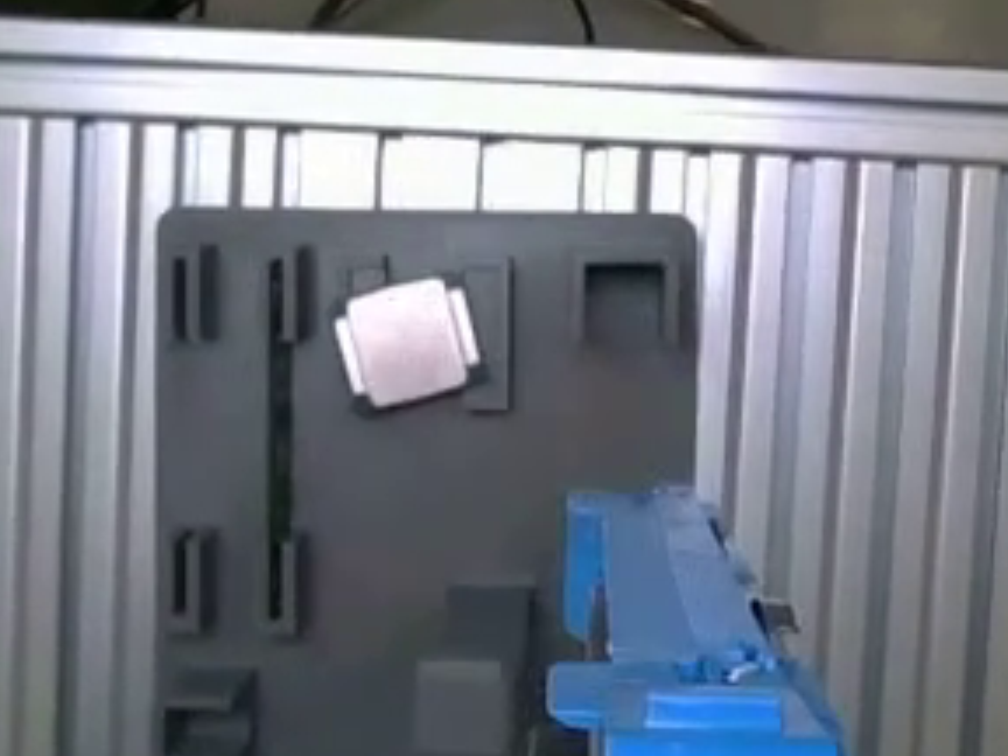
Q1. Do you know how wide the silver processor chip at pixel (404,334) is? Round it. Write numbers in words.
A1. five centimetres

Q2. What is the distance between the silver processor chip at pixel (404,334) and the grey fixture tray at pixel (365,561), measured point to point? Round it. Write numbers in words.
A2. nine centimetres

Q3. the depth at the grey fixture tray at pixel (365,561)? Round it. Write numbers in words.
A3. fifty-three centimetres

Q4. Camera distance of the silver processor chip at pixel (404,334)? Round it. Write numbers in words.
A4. fifty-two centimetres

